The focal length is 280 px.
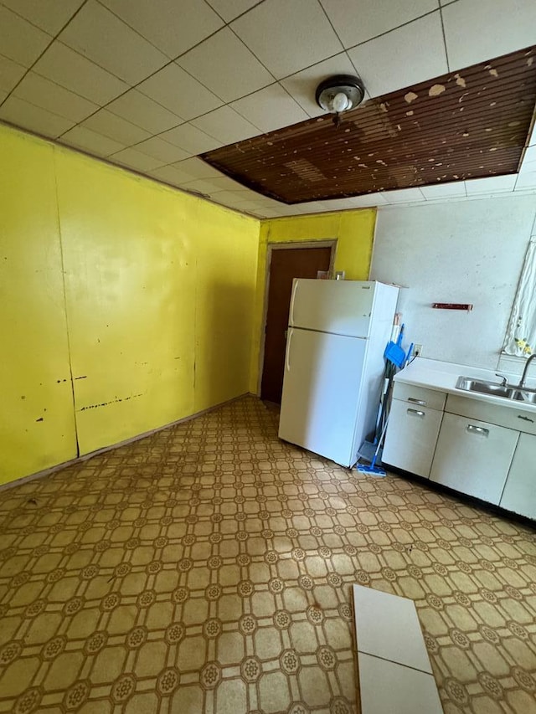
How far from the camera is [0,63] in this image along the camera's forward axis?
1.20 meters

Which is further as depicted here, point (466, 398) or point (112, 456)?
point (112, 456)

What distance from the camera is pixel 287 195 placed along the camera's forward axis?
105 inches

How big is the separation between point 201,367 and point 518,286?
9.91ft

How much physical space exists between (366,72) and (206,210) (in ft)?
6.77

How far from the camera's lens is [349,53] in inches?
41.5

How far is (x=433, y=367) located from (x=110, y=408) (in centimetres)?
295

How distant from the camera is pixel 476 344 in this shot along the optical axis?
2387 millimetres

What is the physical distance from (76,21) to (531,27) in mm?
1547

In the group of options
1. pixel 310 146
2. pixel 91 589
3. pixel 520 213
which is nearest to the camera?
pixel 91 589

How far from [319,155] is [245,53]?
0.92 metres

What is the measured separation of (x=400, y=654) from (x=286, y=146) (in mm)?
2753

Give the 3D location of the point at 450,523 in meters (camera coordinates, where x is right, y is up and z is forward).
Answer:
(1.29, -1.18, 1.96)

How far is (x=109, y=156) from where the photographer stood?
6.67 feet

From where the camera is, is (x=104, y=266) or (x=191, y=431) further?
(x=191, y=431)

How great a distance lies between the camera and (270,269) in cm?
362

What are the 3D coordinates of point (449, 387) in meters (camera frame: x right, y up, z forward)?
(1.39, -0.23, 2.13)

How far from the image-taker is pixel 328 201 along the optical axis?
268cm

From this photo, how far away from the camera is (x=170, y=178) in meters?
2.38

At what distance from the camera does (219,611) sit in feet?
4.32

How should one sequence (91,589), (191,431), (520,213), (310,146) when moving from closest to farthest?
(91,589), (310,146), (520,213), (191,431)

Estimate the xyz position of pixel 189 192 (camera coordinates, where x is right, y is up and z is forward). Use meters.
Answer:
(-0.76, 1.59, 2.68)

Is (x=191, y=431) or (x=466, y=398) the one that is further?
(x=191, y=431)
